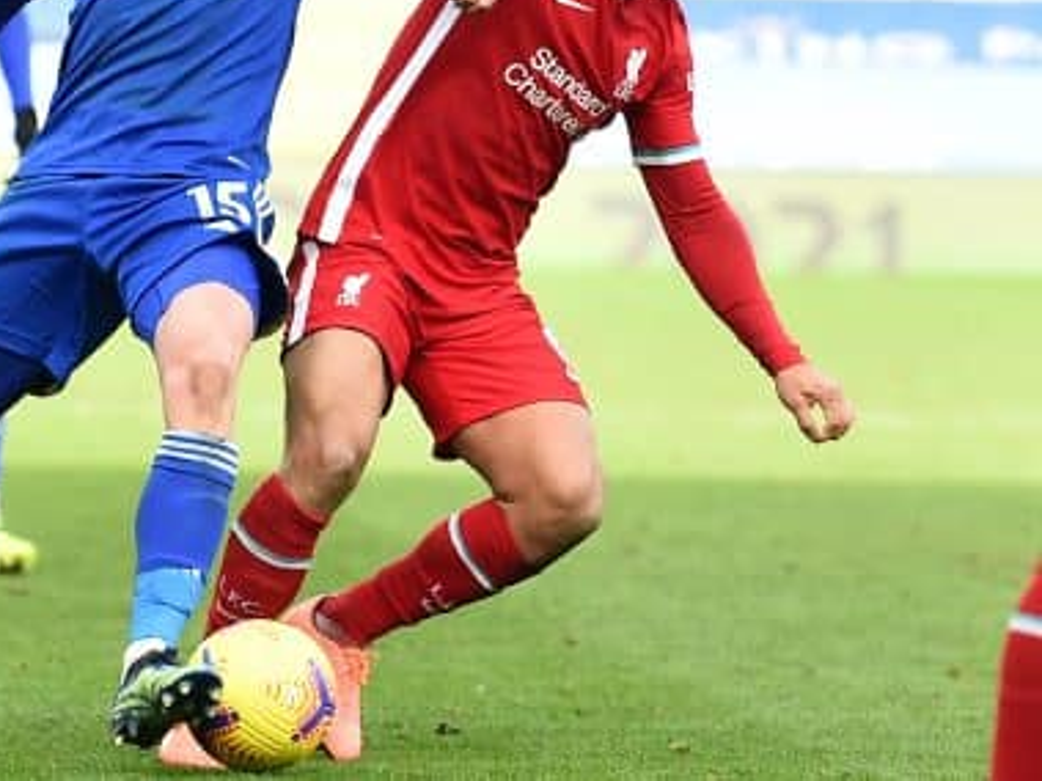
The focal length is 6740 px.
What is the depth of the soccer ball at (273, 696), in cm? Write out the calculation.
Opposite edges: (263, 619), (263, 772)
Physical size ≈ 27.3 cm
Size in the image = 772 − 619 = 153 px
Distance = focal length × physical size / size in the image = 6740 × 27.3 / 153 = 1202.6 cm
